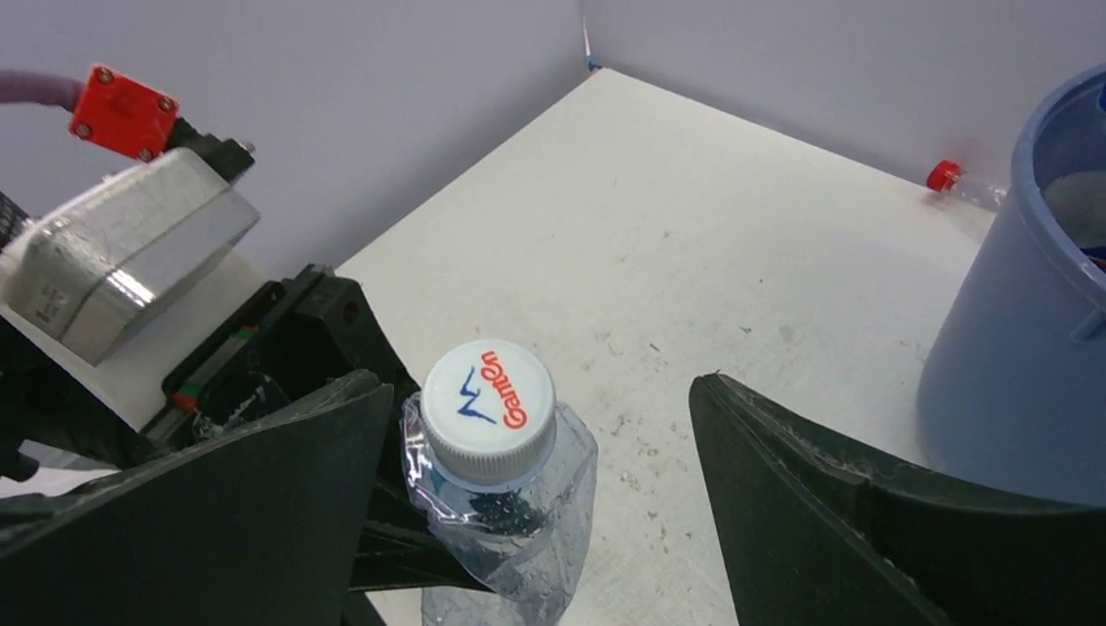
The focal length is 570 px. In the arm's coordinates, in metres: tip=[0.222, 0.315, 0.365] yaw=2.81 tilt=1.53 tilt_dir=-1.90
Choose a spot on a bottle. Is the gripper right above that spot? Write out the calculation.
Bottle: at (501, 449)
Going straight down, the gripper lands at: (537, 381)
Gap right in the image ≈ -0.004 m
Gap up in the image ≈ -0.027 m
Image right, in the arm's axes = (cos(yaw), sin(yaw)) = (cos(2.81), sin(2.81)) = (-0.946, 0.326)
Image up, in the arm's axes = (-sin(yaw), cos(yaw)) = (-0.326, -0.946)
Move = gap right × image right + gap up × image up = -0.004 × (-0.946, 0.326) + (-0.027) × (-0.326, -0.946) = (0.013, 0.024) m
Goal = tip + move = (0.222, 0.315) + (0.013, 0.024) = (0.235, 0.339) m
Distance to move = √(0.013² + 0.024²) = 0.027 m
Lined up (within 0.02 m)? 0.027 ≥ 0.02, so no
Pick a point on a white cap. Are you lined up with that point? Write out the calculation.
White cap: at (489, 394)
Going straight down, the gripper lands at: (537, 381)
Gap right in the image ≈ -0.007 m
Gap up in the image ≈ -0.014 m
Image right, in the arm's axes = (cos(yaw), sin(yaw)) = (cos(2.81), sin(2.81)) = (-0.946, 0.326)
Image up, in the arm's axes = (-sin(yaw), cos(yaw)) = (-0.326, -0.946)
Move = gap right × image right + gap up × image up = -0.007 × (-0.946, 0.326) + (-0.014) × (-0.326, -0.946) = (0.011, 0.011) m
Goal = tip + move = (0.222, 0.315) + (0.011, 0.011) = (0.233, 0.326) m
Distance to move = √(0.011² + 0.011²) = 0.016 m
Lined up (within 0.02 m)? 0.016 < 0.02, so yes
